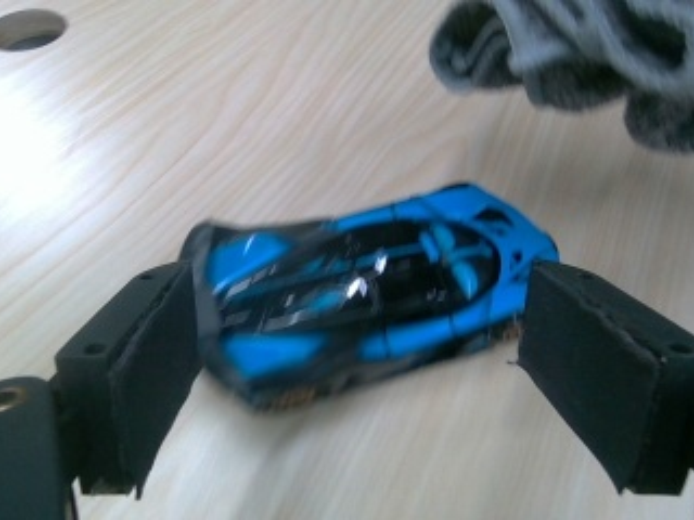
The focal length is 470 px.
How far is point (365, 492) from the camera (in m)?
0.15
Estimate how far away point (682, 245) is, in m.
0.22
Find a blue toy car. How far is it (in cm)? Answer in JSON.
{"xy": [341, 300], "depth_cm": 16.2}
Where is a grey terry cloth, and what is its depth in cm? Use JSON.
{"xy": [636, 53], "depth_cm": 12.6}
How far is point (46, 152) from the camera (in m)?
0.24
